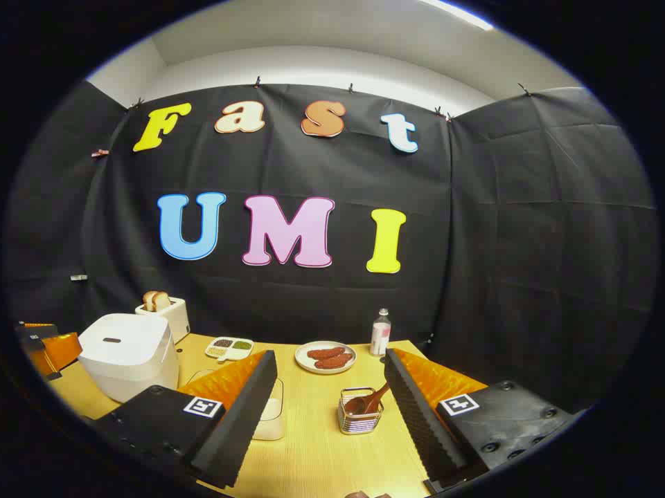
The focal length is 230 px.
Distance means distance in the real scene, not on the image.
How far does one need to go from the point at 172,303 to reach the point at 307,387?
0.62 meters

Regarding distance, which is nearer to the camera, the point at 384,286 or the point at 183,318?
the point at 183,318

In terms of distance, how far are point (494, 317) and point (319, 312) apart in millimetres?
756

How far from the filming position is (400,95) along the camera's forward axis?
1.04 meters

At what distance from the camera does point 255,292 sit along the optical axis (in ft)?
2.77

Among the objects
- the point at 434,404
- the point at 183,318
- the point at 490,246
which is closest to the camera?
the point at 434,404

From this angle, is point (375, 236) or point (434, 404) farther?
point (375, 236)

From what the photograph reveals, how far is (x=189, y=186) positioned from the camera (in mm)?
771

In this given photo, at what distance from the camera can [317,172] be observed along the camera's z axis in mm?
882

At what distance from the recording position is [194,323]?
0.79 m

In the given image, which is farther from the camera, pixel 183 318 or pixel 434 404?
pixel 183 318

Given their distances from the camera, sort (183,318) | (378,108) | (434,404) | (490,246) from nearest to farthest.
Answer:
(434,404), (183,318), (490,246), (378,108)

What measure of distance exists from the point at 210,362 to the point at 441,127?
1.70m

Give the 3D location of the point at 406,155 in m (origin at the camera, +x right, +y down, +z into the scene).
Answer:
(0.363, -0.523, 0.970)

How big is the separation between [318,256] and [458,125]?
1165 mm

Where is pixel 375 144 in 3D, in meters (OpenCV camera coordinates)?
(0.205, -0.566, 0.936)

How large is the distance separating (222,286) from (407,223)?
0.86 m

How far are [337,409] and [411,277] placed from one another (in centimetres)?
72.7

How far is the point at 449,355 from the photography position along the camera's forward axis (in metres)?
0.86

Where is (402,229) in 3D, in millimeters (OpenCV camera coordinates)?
(313, -97, 956)

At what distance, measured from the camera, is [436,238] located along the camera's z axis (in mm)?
989

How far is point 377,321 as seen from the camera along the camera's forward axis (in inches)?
27.40

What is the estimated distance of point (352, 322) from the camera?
91.5cm
